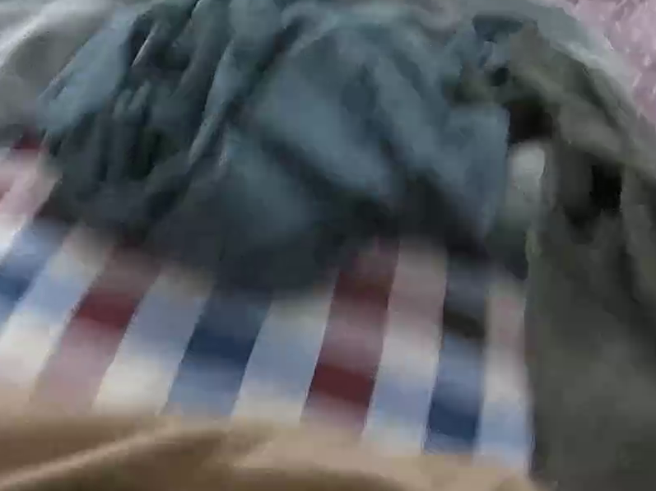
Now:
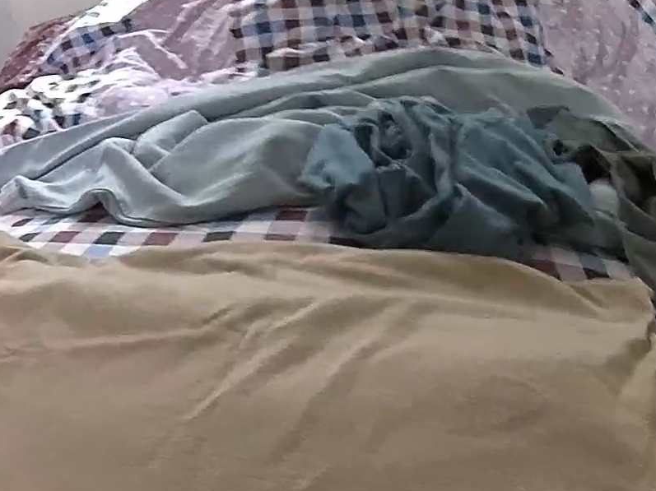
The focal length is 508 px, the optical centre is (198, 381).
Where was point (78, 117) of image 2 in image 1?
out of view
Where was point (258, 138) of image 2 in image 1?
[20, 35]
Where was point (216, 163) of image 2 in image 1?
out of view
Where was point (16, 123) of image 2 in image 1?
out of view
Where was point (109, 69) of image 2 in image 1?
out of view
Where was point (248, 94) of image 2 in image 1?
out of view
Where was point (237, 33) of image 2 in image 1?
out of view
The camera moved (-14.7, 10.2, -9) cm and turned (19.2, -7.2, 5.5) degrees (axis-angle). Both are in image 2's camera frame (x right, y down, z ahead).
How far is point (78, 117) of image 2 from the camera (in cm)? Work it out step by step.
Same point in image 1: out of view, so can't triangulate
Depth ≈ 68.0 cm
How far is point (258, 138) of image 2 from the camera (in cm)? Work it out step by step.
Same point in image 1: (20, 35)
Lens distortion: too large to triangulate
Depth ≈ 41.6 cm
